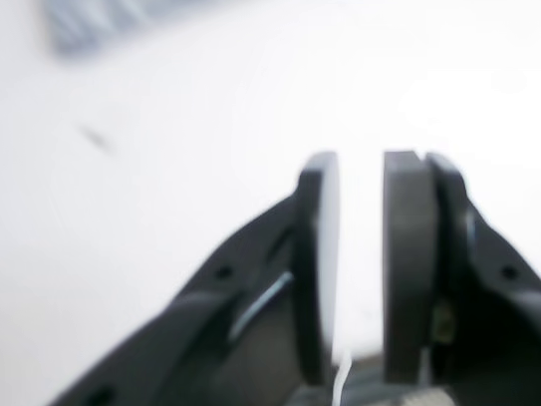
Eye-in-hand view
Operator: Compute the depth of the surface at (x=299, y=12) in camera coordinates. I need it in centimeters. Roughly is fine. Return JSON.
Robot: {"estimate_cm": 20}
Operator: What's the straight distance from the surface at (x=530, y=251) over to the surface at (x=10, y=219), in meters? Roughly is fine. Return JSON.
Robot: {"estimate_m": 0.19}
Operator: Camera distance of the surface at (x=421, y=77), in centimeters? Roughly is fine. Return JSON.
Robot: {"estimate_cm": 18}
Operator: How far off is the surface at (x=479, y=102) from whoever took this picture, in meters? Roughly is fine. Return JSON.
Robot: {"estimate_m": 0.17}
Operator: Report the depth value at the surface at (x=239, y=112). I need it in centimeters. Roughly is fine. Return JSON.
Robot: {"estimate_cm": 20}
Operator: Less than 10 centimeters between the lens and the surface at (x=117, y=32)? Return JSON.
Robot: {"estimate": false}
